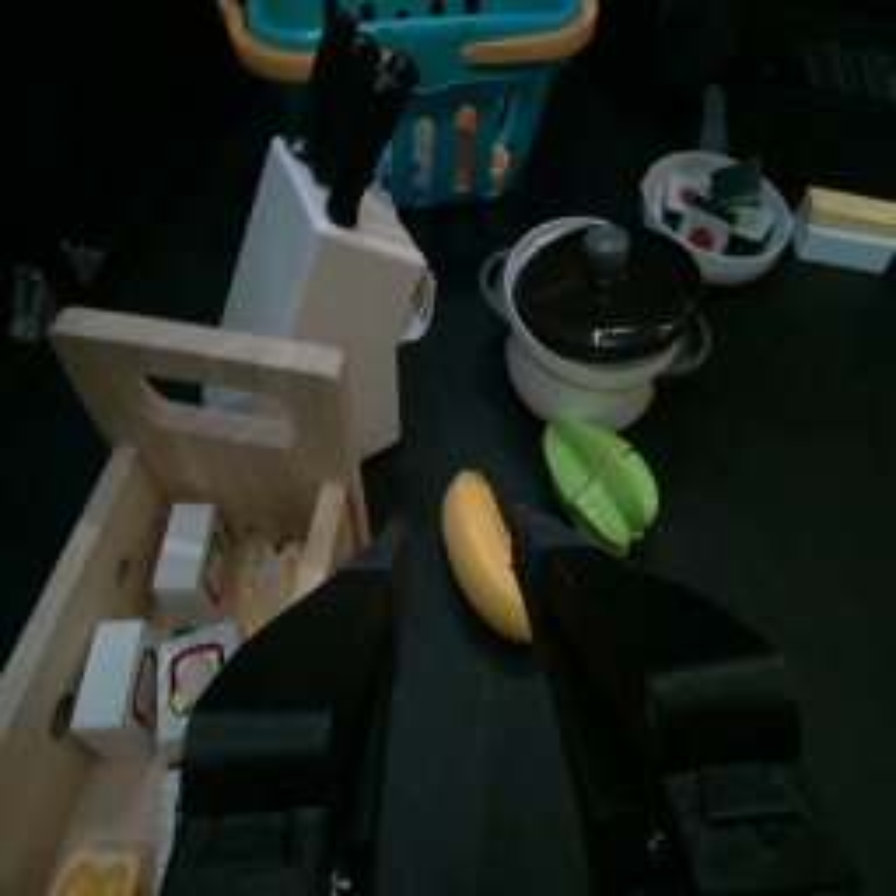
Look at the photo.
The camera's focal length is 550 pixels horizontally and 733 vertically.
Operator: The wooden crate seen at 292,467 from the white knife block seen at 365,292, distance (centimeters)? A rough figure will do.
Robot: 7 centimeters.
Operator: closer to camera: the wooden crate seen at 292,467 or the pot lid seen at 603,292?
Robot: The wooden crate.
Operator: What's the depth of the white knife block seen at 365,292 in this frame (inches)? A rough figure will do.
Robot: 10 inches.
